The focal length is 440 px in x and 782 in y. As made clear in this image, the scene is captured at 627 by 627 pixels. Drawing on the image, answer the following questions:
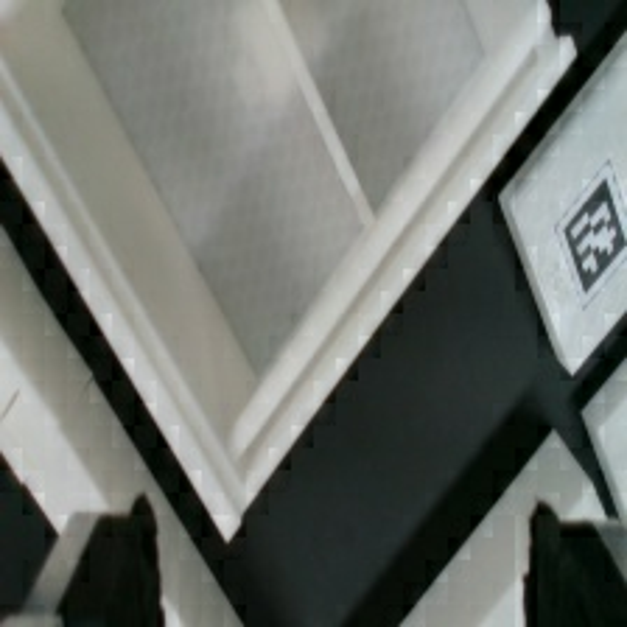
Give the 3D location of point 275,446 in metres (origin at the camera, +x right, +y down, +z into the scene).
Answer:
(-0.014, 0.026, 0.146)

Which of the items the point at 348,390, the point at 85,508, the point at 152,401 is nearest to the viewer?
the point at 152,401

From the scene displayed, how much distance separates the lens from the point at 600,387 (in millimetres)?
210

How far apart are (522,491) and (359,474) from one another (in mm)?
75

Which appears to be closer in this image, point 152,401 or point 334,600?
point 152,401

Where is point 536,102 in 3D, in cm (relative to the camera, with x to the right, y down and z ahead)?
(6.4, -3.4, 13.0)

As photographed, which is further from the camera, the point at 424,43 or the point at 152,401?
the point at 424,43

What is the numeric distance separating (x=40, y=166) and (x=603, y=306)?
212 millimetres

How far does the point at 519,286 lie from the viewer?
199mm

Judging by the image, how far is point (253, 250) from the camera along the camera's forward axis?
19.1cm

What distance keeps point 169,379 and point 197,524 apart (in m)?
0.083

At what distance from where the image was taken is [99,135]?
16.1 cm

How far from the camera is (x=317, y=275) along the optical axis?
19.4 cm

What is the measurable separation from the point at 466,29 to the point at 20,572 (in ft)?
0.801

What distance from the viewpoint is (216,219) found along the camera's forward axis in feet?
0.617

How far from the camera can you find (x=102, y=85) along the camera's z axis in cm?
17.8

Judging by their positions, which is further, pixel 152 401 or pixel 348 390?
pixel 348 390

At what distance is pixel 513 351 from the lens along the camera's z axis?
0.204m

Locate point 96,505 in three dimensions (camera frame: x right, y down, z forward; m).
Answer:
(-0.088, 0.044, 0.176)

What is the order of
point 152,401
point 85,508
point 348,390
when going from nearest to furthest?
point 152,401
point 85,508
point 348,390

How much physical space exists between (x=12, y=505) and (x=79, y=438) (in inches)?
2.31

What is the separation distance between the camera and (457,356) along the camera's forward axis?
0.668ft

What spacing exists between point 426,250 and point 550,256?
81 mm
